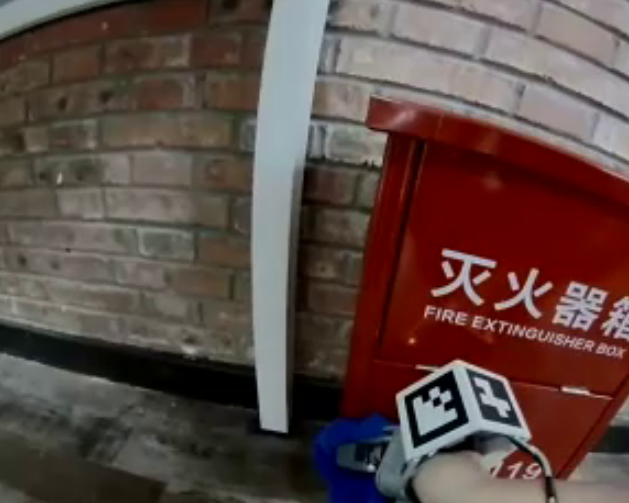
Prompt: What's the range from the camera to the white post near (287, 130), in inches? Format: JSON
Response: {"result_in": 16.6}

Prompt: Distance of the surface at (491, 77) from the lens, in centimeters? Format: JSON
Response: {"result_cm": 41.8}

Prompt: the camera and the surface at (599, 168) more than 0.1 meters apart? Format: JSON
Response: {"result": true}

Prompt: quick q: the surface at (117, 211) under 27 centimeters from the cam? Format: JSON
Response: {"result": false}

